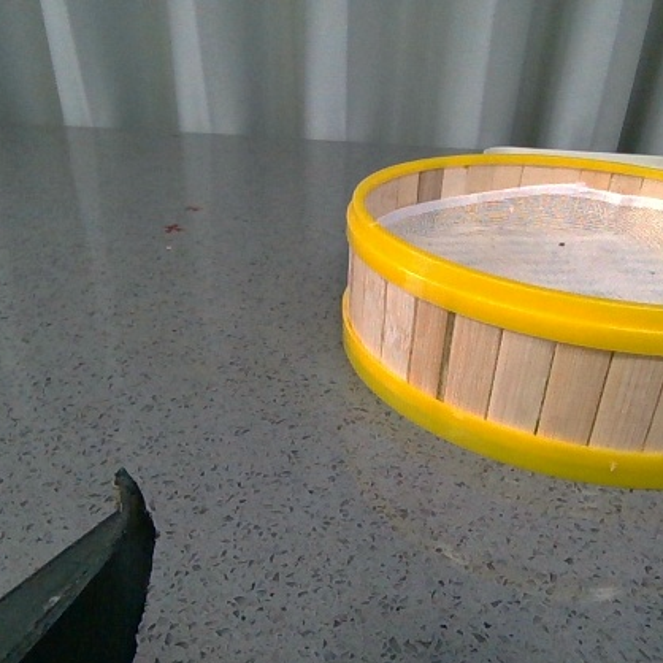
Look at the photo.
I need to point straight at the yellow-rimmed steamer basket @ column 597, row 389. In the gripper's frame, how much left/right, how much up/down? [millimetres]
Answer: 70mm to the right / 33mm down.
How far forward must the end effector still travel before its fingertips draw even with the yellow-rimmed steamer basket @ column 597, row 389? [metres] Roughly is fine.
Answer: 0.10m.
